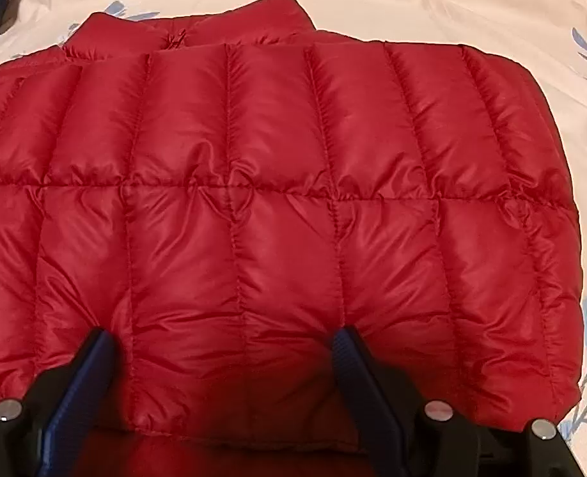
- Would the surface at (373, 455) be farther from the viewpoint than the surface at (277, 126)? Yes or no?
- no
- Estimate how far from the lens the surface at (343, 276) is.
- 0.114 m
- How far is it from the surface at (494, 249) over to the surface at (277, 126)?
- 0.081 m
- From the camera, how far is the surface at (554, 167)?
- 0.130 m
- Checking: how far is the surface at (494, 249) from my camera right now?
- 0.115 m
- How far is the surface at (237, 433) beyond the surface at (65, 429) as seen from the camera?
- 0.033 m
